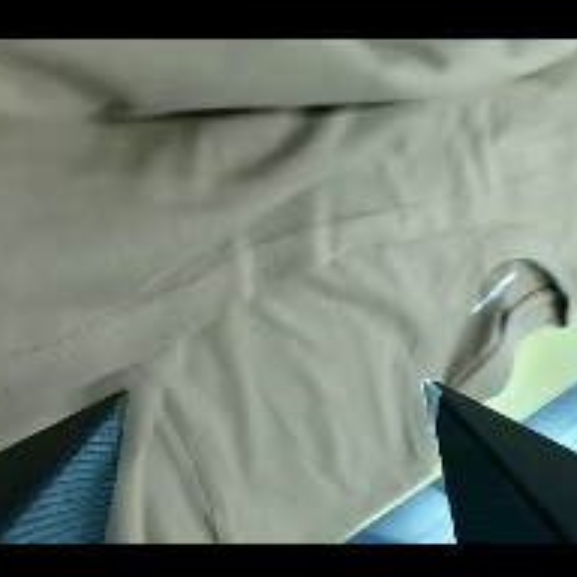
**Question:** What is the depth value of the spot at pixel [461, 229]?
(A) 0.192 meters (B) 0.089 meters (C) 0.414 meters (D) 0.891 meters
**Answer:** C

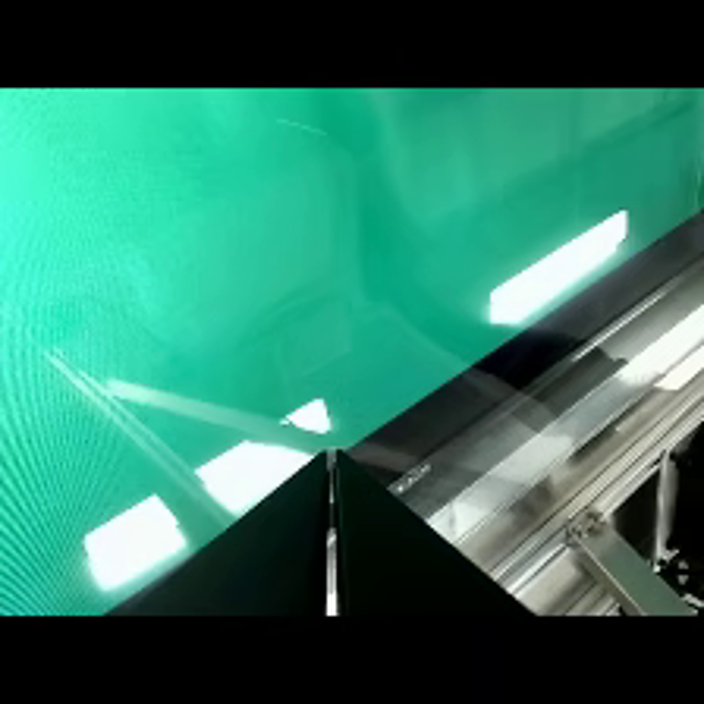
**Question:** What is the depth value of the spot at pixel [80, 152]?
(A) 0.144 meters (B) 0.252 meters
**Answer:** B

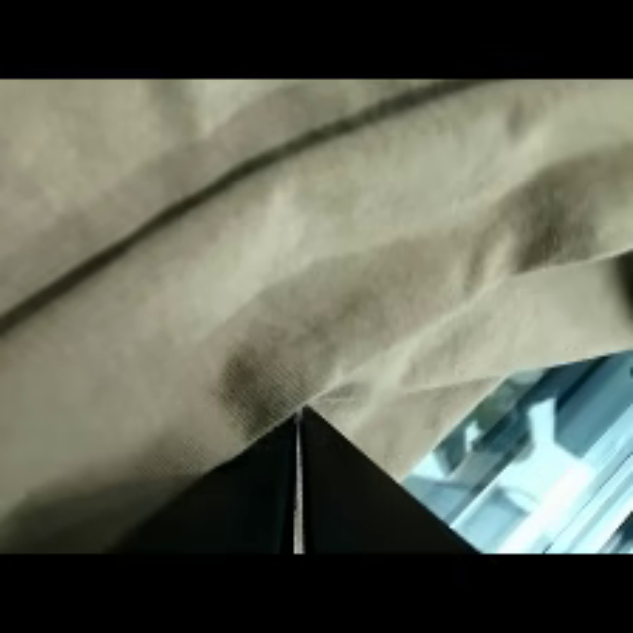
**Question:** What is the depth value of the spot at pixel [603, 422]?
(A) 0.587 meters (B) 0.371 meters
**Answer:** B

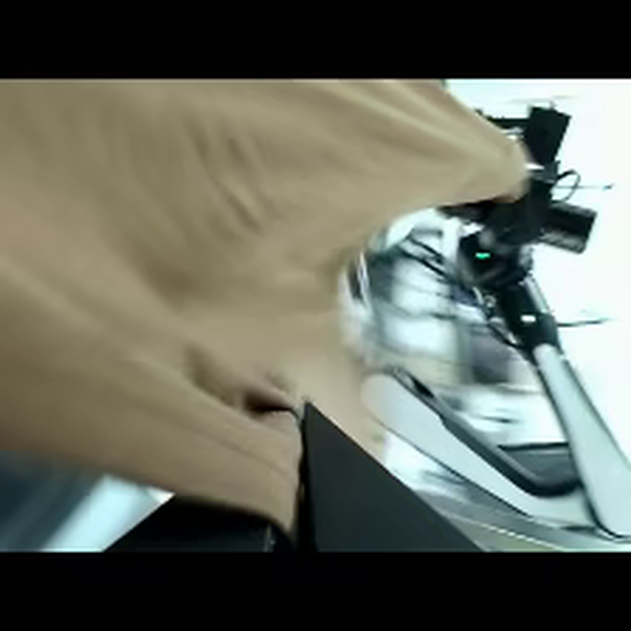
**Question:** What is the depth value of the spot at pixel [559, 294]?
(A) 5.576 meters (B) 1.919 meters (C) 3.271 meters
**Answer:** C

